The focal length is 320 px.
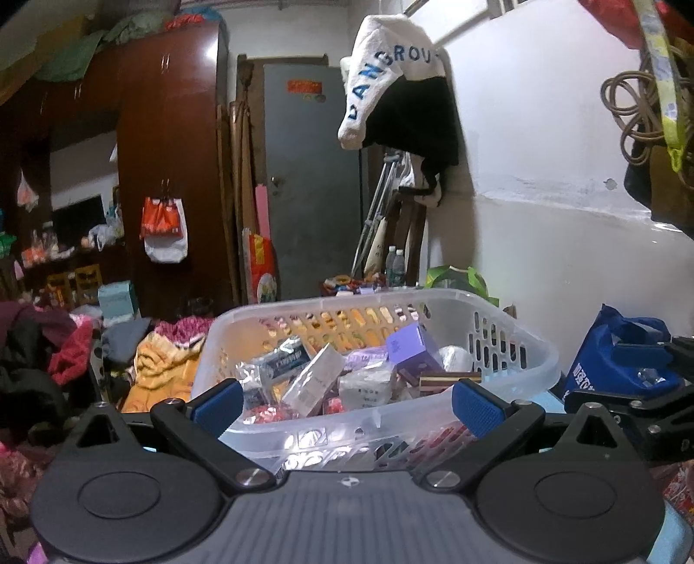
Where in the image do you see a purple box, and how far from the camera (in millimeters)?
(410, 347), 304 millimeters

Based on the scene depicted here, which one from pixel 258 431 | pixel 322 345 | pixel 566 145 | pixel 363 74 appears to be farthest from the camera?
pixel 363 74

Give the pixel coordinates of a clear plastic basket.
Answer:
[512,347]

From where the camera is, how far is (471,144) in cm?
105.7

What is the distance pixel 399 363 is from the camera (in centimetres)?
30.1

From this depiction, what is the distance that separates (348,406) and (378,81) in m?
1.075

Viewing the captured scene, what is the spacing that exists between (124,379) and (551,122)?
1.529m

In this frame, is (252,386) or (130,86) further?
(130,86)

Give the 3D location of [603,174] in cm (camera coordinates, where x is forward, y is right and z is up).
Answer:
(54.2, 61.4, 31.8)

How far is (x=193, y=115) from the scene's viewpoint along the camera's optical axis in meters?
1.759

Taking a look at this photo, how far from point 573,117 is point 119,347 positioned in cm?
165.4

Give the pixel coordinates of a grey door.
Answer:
(312,181)

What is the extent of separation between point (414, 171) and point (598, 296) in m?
0.902

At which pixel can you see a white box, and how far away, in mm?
(314,382), 285 mm

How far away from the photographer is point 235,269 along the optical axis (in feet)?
7.705

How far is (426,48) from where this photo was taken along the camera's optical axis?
1.015 m

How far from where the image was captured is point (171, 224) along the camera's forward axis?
6.338 ft

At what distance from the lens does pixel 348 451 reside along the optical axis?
7.93 inches

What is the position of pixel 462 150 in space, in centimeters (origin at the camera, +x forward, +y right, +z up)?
(112.0, 46.1, 62.5)

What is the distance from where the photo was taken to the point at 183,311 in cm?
221.4

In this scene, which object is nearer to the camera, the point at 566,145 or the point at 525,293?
the point at 566,145

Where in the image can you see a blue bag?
(624, 360)
